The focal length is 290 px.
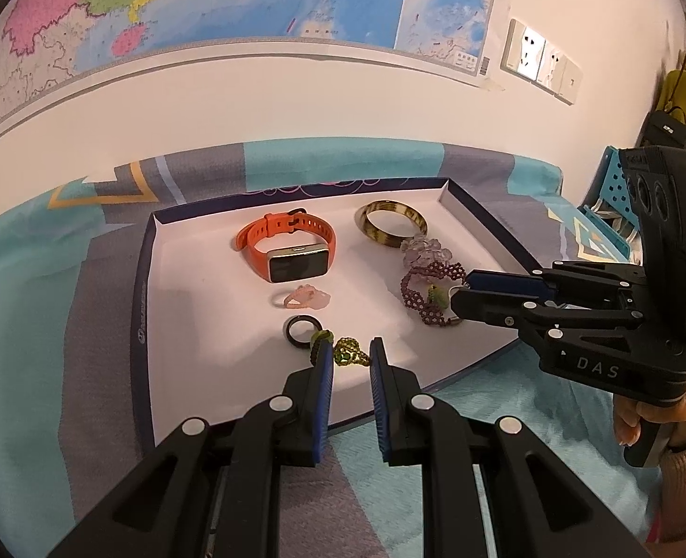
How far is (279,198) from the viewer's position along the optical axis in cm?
23.3

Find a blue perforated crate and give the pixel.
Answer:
[605, 206]

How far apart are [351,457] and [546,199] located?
0.49m

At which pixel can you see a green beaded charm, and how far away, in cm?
(347, 353), 13.0 cm

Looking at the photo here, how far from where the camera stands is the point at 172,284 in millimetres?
181

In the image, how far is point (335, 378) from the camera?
15.7 centimetres

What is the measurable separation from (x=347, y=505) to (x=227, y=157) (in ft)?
0.97

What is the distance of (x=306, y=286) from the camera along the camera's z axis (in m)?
0.19

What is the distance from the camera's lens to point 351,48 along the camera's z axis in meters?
0.23

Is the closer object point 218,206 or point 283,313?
point 283,313

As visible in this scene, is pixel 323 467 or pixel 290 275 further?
pixel 290 275

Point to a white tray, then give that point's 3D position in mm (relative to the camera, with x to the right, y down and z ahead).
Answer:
[197,310], at (-95, 20, 171)

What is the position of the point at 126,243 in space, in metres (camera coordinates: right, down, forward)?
(-0.191, -0.030, 0.200)

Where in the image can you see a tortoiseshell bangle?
(390,223)

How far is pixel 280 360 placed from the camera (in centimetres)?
15.9

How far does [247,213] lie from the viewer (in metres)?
0.23

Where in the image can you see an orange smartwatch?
[286, 248]

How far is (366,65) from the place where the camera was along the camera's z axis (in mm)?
248

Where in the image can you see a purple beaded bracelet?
(422,288)

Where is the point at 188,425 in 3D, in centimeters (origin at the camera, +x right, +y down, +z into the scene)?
(-4.4, 4.2, 6.6)

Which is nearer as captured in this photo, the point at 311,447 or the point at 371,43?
the point at 311,447

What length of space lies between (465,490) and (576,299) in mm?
155

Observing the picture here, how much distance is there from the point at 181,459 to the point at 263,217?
189 mm
